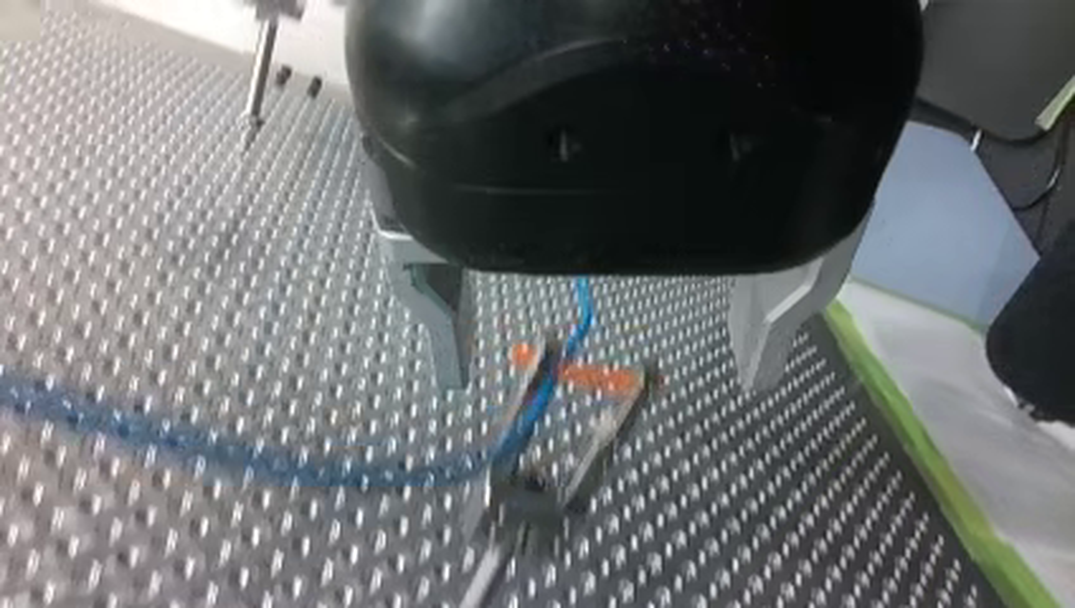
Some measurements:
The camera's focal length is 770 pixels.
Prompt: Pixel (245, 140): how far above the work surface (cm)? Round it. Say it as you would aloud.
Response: zero centimetres

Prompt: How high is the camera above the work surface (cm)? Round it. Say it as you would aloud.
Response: twenty-six centimetres

